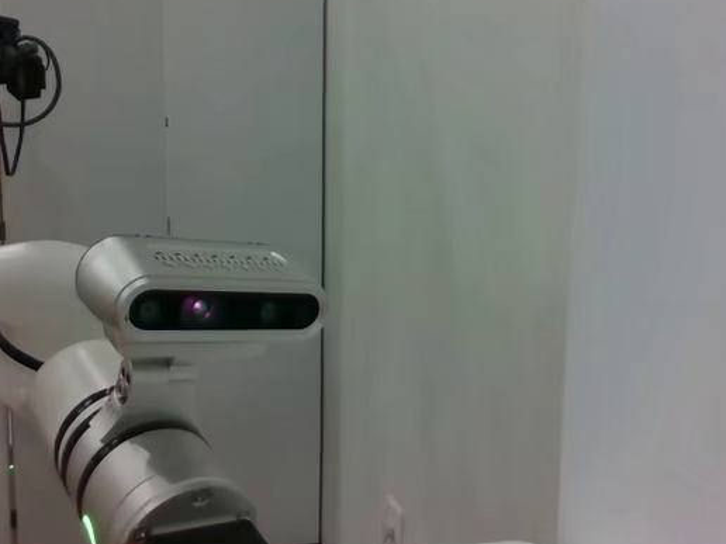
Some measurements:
(1) i need the depth for the spot at pixel x=156, y=17
[a] 4.52 m
[b] 6.66 m
[c] 3.07 m
[d] 2.08 m
Solution: [d]
(2) i need the depth for the spot at pixel x=332, y=361
[a] 2.20 m
[b] 4.34 m
Solution: [a]
(3) i need the depth for the spot at pixel x=669, y=525
[a] 0.69 m
[b] 0.40 m
Solution: [a]
(4) i need the depth for the spot at pixel x=452, y=525
[a] 1.48 m
[b] 0.72 m
[c] 3.04 m
Solution: [a]
(5) i need the depth for the spot at pixel x=65, y=103
[a] 2.07 m
[b] 4.41 m
[c] 0.97 m
Solution: [a]
(6) i need the depth for the spot at pixel x=443, y=494
[a] 1.52 m
[b] 2.97 m
[c] 0.77 m
[d] 5.83 m
Solution: [a]
(7) Could you estimate how far the spot at pixel x=137, y=52 is from the camera?
[a] 2.09 m
[b] 2.99 m
[c] 1.46 m
Solution: [a]
(8) What is the true 3D distance from the spot at pixel x=443, y=494 to the spot at pixel x=332, y=361?
[a] 1.96 m
[b] 1.20 m
[c] 0.74 m
Solution: [c]
